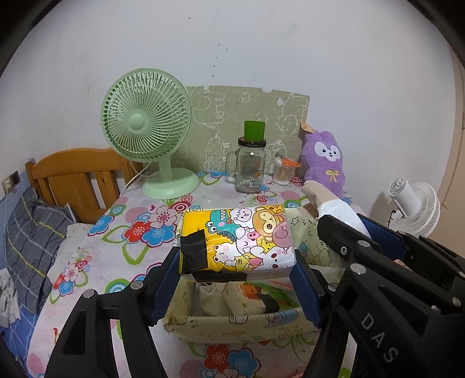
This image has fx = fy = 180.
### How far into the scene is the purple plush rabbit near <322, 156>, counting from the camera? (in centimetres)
45.4 centimetres

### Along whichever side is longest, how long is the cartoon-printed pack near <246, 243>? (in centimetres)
7.2 centimetres

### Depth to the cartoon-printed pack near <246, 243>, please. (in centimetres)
11.0 centimetres

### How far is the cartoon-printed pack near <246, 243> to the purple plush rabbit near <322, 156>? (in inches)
17.7 inches

